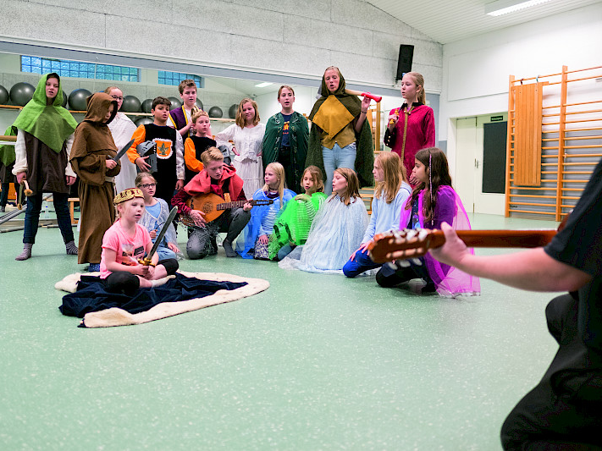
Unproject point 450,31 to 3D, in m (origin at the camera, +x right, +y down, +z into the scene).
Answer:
(2.78, -3.60, 9.73)

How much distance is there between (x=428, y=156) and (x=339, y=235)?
111 centimetres

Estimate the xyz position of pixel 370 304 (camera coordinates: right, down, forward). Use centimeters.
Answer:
(38, 43, 290)

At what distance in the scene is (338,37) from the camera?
9013 mm

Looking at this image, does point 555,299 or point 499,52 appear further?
point 499,52

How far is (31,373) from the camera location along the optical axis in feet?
5.96

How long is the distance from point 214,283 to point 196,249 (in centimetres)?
146

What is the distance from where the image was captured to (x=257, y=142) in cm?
515

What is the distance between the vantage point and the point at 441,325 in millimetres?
2449

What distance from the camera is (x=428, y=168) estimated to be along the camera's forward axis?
3094mm

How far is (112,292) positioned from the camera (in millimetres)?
2812

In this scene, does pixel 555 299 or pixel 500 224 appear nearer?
pixel 555 299

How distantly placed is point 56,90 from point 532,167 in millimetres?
7283

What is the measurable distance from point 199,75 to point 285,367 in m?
6.76

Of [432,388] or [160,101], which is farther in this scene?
[160,101]

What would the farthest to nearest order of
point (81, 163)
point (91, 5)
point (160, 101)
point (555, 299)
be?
1. point (91, 5)
2. point (160, 101)
3. point (81, 163)
4. point (555, 299)

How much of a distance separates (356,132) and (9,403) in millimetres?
3750

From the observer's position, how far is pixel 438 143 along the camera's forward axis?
34.4 feet

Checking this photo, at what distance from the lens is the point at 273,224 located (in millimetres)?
4673

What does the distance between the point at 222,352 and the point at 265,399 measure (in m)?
0.50

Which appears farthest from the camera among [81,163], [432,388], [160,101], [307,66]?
[307,66]

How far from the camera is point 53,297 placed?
301cm

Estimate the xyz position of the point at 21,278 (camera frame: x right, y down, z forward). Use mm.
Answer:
(-1837, 351, 3501)
